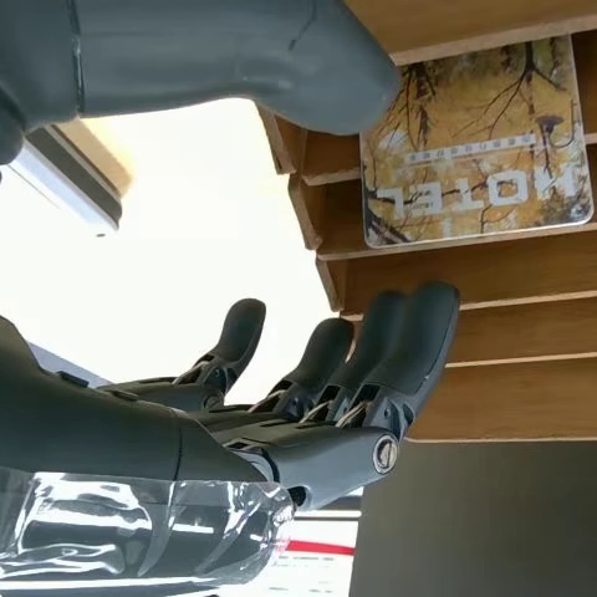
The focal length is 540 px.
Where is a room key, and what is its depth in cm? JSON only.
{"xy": [475, 143], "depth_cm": 13.2}
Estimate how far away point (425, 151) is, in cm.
13.5
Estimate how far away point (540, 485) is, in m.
0.27
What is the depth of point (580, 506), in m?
0.25
